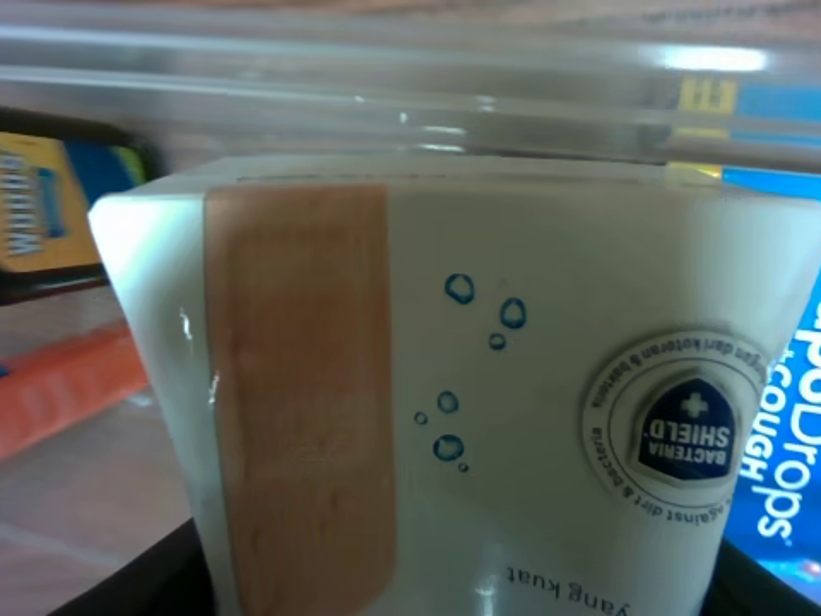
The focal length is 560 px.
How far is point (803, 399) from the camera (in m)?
0.132
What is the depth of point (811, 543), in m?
0.140
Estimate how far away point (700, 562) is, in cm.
6.1
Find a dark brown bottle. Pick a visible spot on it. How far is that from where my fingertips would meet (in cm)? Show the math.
Where the fingertips would meet: pixel (440, 509), depth ≈ 9.5 cm
Dark brown bottle: pixel (7, 170), depth ≈ 14.4 cm
Ahead = object depth - fingertip depth = 14.4 - 9.5 = 4.9 cm
Right of the fingertips ≈ -11.4 cm
Down from the fingertips ≈ -7.0 cm
Straight-line distance = √(ahead² + right² + down²) = √(4.9² + (-11.4)² + (-7.0)²) = 14.2 cm
